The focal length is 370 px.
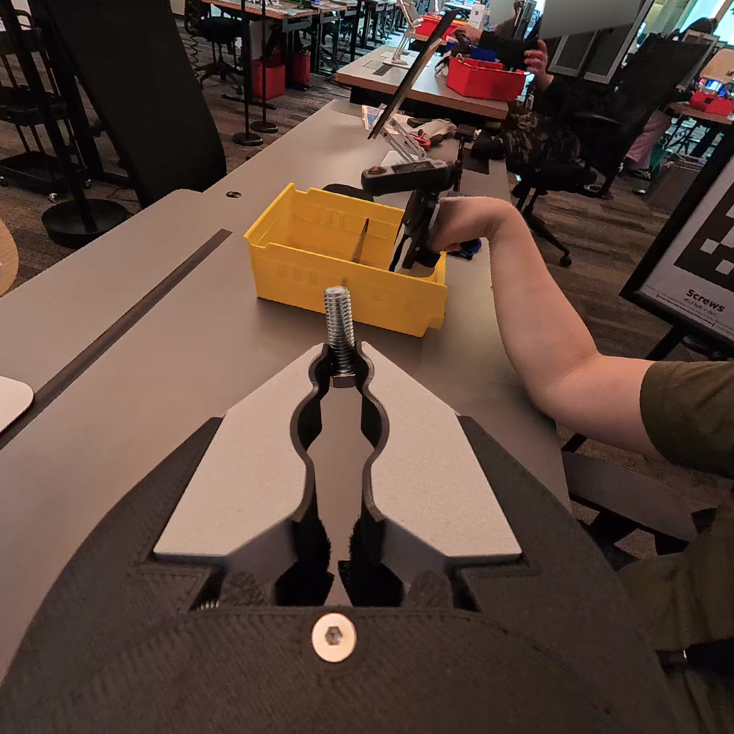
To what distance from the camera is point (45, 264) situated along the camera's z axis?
1.588 metres

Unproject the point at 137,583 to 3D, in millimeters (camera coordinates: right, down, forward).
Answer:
(-37, 35, 57)

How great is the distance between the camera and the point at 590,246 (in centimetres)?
274.2

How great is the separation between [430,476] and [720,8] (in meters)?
7.344

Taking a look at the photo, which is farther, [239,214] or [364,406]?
[239,214]

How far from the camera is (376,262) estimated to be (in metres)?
0.701

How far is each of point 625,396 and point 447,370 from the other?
207mm

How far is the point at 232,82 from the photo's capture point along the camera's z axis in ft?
14.032

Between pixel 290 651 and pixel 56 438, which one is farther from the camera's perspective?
pixel 56 438

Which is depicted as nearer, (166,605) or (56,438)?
(166,605)

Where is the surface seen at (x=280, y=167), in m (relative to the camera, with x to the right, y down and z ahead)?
(-0.242, -0.551, 1.039)

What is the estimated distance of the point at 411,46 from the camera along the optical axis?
2.468m

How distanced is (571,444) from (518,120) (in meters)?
1.561

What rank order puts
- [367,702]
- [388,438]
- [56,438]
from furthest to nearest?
[56,438], [388,438], [367,702]

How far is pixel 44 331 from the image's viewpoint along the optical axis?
44.5 cm

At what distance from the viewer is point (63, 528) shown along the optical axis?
11.83 inches

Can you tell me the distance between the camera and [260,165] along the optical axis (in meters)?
1.028

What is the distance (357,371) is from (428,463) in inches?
2.08

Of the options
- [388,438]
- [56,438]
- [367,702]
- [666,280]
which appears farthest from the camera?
[666,280]

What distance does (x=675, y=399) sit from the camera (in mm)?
369

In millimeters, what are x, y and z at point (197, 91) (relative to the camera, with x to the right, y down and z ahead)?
(-476, -766, 1037)

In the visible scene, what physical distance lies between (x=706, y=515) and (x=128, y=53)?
1.420 m

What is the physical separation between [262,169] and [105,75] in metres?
0.367
